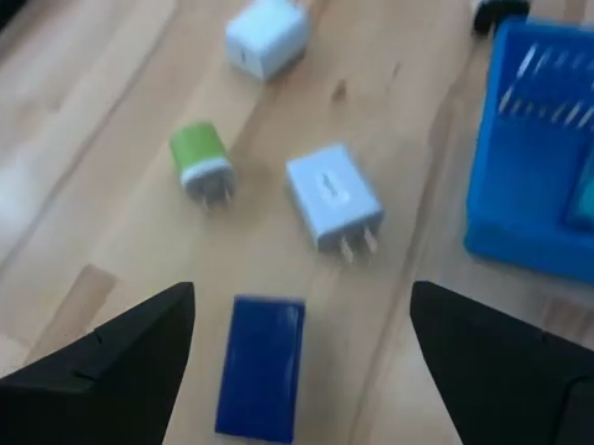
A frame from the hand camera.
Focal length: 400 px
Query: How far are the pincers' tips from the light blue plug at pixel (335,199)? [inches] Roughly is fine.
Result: 4in.
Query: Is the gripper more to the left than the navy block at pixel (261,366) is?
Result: No.
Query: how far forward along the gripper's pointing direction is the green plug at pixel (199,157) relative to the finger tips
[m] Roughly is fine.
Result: 0.11m.
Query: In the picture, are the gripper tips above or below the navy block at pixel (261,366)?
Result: Above.
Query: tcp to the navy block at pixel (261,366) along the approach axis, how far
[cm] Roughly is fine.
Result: 5cm.
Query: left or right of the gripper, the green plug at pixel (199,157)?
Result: Left.
